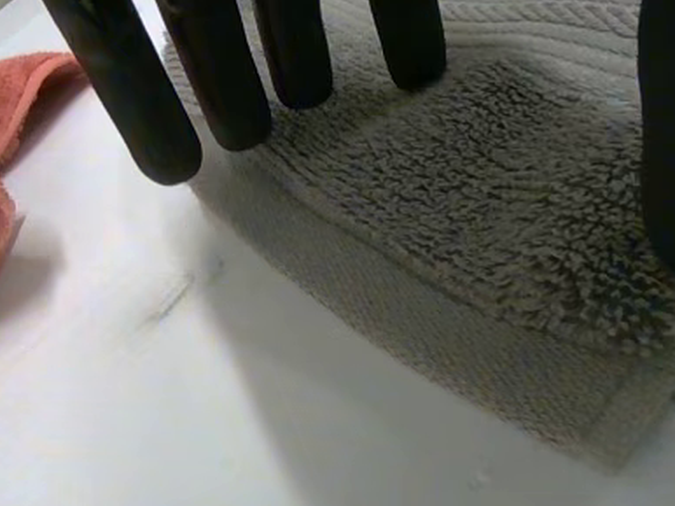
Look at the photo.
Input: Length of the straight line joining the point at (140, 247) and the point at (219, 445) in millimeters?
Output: Just about 74 mm.
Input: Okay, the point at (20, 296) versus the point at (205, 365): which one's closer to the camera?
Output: The nearer one is the point at (205, 365).
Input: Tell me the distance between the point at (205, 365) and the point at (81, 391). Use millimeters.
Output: About 35 mm.
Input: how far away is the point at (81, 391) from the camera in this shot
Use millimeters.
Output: Maybe 176 mm.
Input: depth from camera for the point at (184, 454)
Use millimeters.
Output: It's 153 mm away.
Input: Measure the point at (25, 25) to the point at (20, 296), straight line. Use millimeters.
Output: roughly 375 mm
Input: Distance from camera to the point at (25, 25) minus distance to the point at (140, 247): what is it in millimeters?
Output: By about 310 mm.
